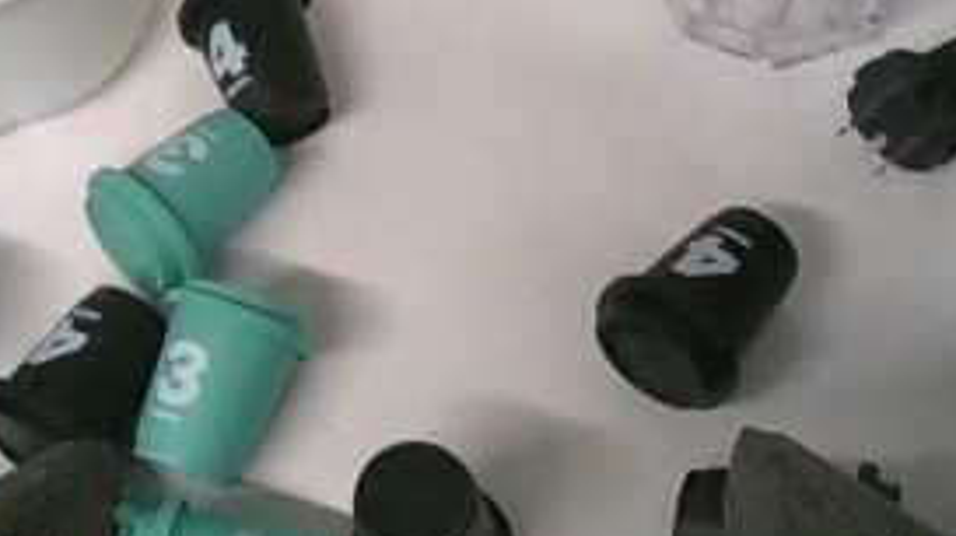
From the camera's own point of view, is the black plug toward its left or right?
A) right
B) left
A
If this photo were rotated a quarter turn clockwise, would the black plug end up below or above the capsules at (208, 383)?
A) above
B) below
B
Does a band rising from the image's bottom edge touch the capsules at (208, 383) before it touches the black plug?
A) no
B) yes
B
